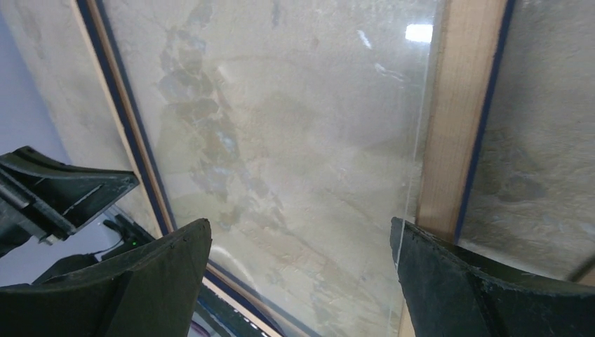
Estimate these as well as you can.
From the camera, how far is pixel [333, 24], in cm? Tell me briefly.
Depth: 13.9 centimetres.
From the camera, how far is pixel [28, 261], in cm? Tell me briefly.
Depth: 66.3 centimetres.
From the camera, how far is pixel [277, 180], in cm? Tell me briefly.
Depth: 21.5 centimetres.
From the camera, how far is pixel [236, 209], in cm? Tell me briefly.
Depth: 27.1 centimetres.
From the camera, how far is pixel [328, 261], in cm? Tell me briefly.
Depth: 21.8 centimetres.
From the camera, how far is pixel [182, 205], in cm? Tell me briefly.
Depth: 34.6 centimetres.
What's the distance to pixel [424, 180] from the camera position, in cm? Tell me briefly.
Roughly 13.3 centimetres.
